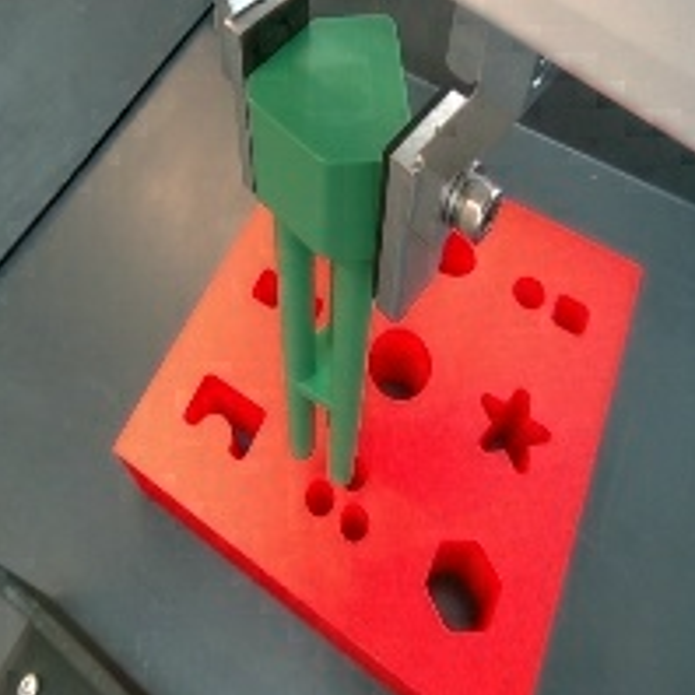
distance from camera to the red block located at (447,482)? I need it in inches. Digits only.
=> 11.5
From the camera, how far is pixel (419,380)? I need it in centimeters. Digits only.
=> 34.7
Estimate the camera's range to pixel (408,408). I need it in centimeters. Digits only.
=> 30.7
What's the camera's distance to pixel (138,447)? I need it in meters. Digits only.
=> 0.296
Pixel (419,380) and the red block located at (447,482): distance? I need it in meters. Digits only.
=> 0.067
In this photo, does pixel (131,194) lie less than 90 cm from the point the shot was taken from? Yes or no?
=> Yes.
